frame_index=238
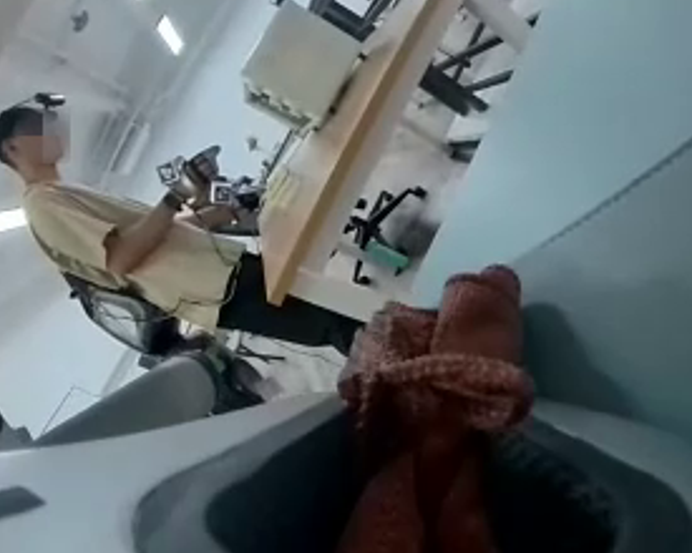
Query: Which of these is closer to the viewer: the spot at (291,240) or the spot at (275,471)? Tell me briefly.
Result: It's the spot at (275,471).
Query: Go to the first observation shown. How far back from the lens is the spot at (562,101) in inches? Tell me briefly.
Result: It's 6.2 inches away.
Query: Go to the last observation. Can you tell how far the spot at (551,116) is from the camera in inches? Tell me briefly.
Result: It's about 6.4 inches away.
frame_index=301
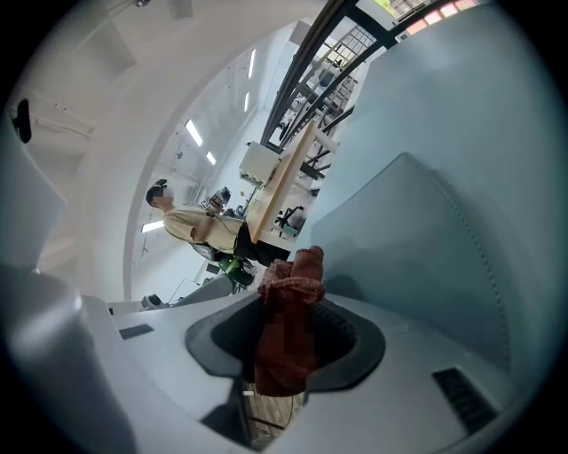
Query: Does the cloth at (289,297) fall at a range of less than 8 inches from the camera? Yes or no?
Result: yes
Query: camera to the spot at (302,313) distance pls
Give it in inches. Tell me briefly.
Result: Approximately 3.1 inches.
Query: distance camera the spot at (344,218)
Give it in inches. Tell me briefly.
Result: 5.6 inches, roughly.
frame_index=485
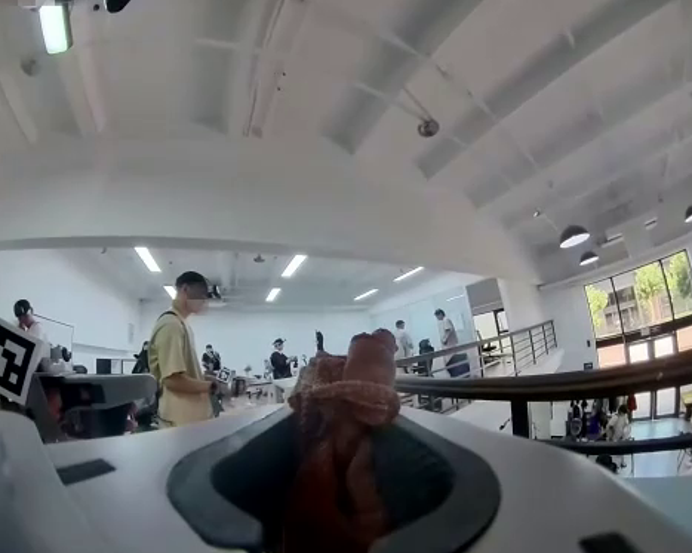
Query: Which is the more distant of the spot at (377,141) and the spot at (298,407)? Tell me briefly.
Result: The spot at (377,141) is farther.
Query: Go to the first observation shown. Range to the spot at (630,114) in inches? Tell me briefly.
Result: 4.5 inches from the camera.
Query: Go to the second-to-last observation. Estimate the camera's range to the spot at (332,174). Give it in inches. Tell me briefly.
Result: It's roughly 9.1 inches from the lens.
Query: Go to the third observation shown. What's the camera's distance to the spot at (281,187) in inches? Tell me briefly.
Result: 85.9 inches, roughly.
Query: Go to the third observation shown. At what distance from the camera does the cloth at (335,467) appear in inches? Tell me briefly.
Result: Estimated at 2.8 inches.
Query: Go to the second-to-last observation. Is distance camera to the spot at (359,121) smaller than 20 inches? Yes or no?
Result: yes
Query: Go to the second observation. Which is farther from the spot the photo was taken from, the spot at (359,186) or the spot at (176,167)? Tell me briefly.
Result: The spot at (176,167) is farther.
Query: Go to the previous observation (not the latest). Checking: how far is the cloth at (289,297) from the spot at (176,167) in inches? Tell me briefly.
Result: Estimated: 209.3 inches.
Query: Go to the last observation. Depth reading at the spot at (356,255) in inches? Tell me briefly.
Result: It's 98.9 inches away.
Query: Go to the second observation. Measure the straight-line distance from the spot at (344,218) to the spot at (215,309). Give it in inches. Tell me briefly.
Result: Just about 5.6 inches.
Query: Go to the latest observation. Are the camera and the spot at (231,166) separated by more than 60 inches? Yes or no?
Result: yes
